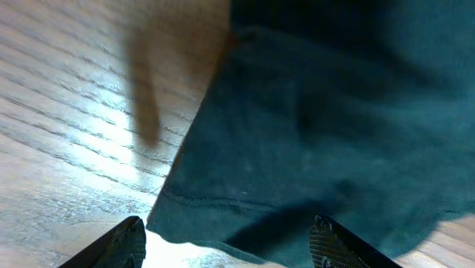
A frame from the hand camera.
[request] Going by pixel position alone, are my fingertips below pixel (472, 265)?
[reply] no
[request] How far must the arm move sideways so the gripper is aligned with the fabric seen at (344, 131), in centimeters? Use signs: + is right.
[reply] 5.3
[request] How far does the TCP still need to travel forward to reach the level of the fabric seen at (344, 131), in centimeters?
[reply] 4.2
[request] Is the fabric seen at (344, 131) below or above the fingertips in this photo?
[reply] above
